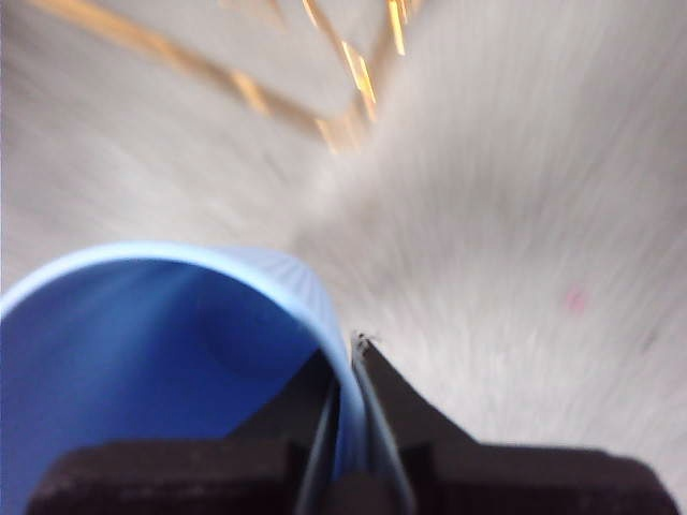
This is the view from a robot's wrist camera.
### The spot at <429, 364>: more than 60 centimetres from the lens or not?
no

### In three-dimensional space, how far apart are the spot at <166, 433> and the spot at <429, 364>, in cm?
13.3 centimetres

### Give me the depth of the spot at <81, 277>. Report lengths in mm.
130 millimetres

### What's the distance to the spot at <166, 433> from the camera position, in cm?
15.9 centimetres

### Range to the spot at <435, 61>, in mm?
236 millimetres

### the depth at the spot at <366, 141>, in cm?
24.4 centimetres

